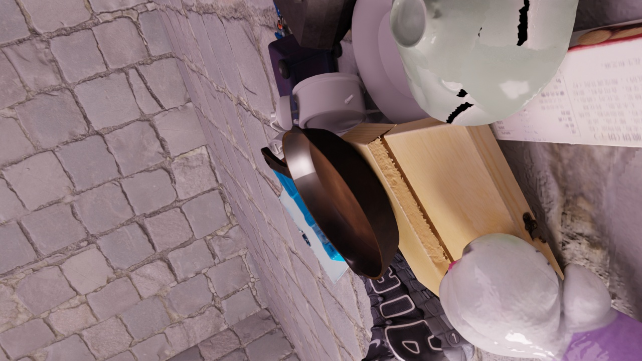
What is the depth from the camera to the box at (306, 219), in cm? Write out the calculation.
Edges: (273, 171), (341, 276)
Physical span across the line of sight ≈ 24.8 cm
Apparent span = √((341 − 273)² + (276 − 171)²) = 125 px
Focal length ≈ 460 px
Depth = focal length × physical span / apparent span = 460 × 24.8 / 125 = 91.3 cm
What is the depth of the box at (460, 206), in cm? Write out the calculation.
Edges: (342, 136), (561, 274)
Physical span across the line of sight ≈ 30.0 cm
Apparent span = √((561 − 342)² + (274 − 136)²) = 259 px
Depth = focal length × physical span / apparent span = 460 × 30.0 / 259 = 53.3 cm
